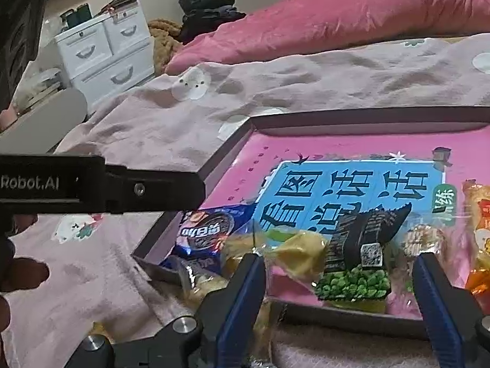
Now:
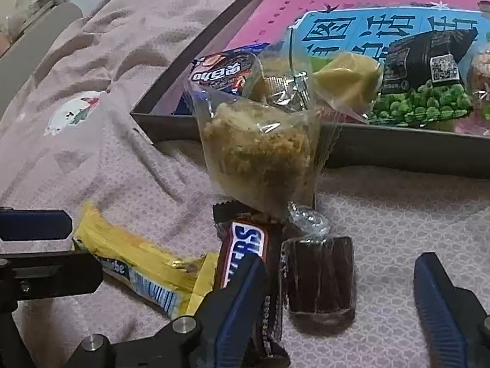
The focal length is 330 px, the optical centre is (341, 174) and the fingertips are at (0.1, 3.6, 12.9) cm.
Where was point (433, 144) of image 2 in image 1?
[358, 318]
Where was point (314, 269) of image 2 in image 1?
out of view
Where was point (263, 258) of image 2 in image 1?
out of view
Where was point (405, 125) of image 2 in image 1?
[342, 297]
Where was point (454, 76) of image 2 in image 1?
[378, 263]
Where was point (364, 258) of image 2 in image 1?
out of view
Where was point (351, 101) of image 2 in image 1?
[303, 273]
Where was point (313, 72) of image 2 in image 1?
[272, 247]
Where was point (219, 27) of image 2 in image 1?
[205, 174]
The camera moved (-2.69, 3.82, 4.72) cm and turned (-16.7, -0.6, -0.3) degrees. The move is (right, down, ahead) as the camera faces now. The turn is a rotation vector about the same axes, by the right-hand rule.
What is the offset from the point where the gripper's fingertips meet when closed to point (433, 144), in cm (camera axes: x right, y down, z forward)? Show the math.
Same point in image 1: (358, 318)
Lens distortion: noticeable, but triangulation still works here
Without the rotation = (358, 318) rotated by (16.7, 0.6, 0.3) degrees = (360, 214)
Shift in x = 360 − 433 = -73 px
Pixels from centre = 360 − 341 = 19 px
Depth = (focal length × move right − pixels from centre × move ahead) / shift = (330 × (-2.69) − 19 × 4.72) / (-73) = (-887.7 − 89.68) / (-73) = -977.38 / (-73) = 13.4 cm
Right of the camera = (x − centre x) × depth / focal length = (433 − 341) × 13.4 / 330 = 3.7 cm
Down from the camera = (y − centre y) × depth / focal length = (144 − 174) × 13.4 / 330 = -1.2 cm
From the fingertips = (right, down, depth) − fingertips = (3.7, -1.2, 13.4) − (0.1, 3.6, 12.9) = (3.6, -4.8, 0.5) cm
Between the fingers? no
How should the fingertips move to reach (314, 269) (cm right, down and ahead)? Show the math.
Same point in image 1: out of view, so can't triangulate
Depth by eye ≈ 11.1 cm
Right of the camera = (x − centre x) × depth / focal length = (314 − 341) × 11.1 / 330 = -0.9 cm
Down from the camera = (y − centre y) × depth / focal length = (269 − 174) × 11.1 / 330 = 3.2 cm
From the fingertips = (right, down, depth) − fingertips = (-0.9, 3.2, 11.1) − (0.1, 3.6, 12.9) = (-1.0, -0.4, -1.8) cm
Between the fingers? yes
